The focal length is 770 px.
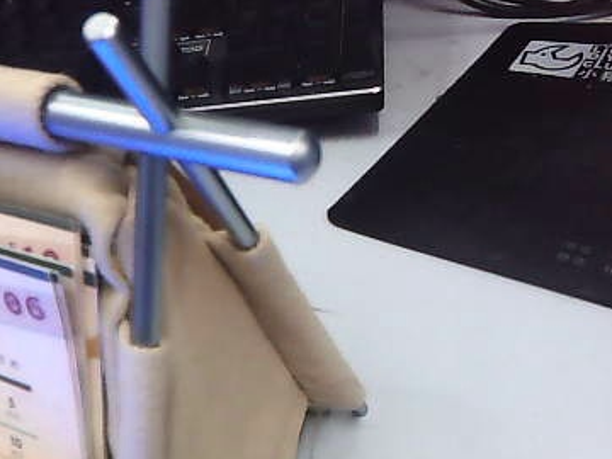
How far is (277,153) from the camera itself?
4.42 inches

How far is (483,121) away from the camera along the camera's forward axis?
387 mm

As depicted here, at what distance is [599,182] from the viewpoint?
33.8cm

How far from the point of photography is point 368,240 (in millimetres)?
325

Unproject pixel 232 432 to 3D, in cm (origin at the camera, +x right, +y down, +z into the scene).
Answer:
(-1.7, 4.8, 17.8)

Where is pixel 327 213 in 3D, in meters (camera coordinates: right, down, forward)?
(0.009, -0.007, 0.343)

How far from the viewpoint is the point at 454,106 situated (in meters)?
0.40

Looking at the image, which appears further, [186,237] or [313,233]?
[313,233]

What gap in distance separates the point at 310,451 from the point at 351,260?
9.5cm

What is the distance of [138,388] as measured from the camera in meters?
0.14

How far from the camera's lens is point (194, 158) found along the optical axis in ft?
0.39

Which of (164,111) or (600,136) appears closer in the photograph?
(164,111)

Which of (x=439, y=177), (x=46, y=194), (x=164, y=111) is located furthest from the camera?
(x=439, y=177)

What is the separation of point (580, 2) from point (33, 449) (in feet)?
1.37

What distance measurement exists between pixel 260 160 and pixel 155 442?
0.06 m

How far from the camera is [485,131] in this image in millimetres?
380

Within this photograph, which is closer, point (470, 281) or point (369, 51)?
point (470, 281)

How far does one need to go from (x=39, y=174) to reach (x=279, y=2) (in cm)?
30.6

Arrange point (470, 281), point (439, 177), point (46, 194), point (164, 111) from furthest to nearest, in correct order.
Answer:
1. point (439, 177)
2. point (470, 281)
3. point (46, 194)
4. point (164, 111)

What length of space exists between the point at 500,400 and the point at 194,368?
130 millimetres

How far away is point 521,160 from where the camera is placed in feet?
1.17

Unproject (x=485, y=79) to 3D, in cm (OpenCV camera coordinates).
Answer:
(9.3, -7.8, 42.1)

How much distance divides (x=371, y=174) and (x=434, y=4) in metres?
0.19
